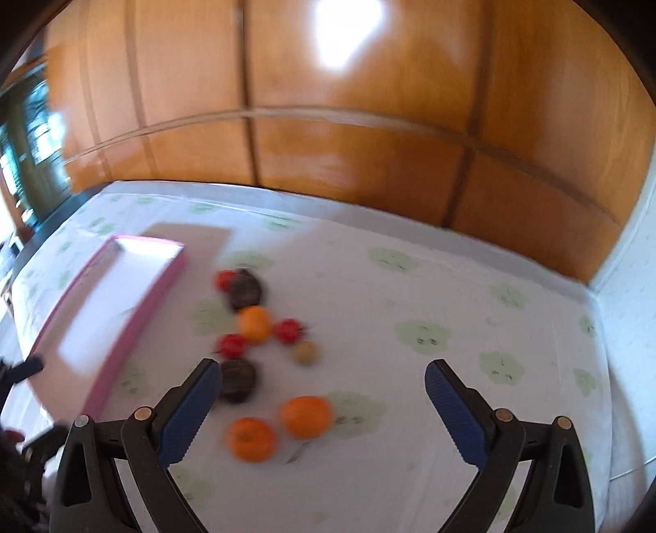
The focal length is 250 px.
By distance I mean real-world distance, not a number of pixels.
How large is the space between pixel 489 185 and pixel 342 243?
257 mm

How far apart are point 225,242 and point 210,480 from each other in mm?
324

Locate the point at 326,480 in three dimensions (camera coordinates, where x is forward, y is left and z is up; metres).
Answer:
(0.166, -0.003, -0.163)

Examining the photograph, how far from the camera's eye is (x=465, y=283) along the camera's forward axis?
0.311m

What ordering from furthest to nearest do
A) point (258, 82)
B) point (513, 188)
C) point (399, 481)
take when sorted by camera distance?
1. point (258, 82)
2. point (513, 188)
3. point (399, 481)

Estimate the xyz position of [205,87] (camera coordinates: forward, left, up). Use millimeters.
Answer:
(340, 231, 391)

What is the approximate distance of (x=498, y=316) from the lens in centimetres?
27.3

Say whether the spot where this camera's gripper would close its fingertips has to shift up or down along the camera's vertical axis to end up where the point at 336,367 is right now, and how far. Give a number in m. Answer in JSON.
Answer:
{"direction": "down", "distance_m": 0.044}

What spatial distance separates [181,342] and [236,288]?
0.303ft

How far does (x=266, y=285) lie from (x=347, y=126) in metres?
0.276

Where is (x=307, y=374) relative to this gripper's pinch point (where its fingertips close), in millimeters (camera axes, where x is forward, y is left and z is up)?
(107, 16, -50)

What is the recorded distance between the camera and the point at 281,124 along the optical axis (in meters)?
0.371

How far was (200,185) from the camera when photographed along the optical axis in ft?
1.712

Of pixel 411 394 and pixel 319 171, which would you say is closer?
pixel 411 394

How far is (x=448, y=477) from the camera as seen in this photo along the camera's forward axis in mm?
157

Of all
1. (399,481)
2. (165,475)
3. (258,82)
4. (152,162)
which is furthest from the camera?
(152,162)

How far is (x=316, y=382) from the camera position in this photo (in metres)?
0.229

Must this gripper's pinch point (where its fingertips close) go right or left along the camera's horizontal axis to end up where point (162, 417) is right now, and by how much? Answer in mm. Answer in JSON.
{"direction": "left", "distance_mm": 52}

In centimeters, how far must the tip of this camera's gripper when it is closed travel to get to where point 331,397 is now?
11.3

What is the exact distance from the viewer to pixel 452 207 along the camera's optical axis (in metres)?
0.366

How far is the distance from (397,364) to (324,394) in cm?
8.0

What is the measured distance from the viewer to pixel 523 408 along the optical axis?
0.189 meters

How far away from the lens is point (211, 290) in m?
0.306

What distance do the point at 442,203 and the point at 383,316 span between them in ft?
0.767

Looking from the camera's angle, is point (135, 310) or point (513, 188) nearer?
point (135, 310)

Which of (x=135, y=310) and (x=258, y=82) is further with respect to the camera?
(x=258, y=82)

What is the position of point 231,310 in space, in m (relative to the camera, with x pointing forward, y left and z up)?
(0.285, 0.108, -0.029)
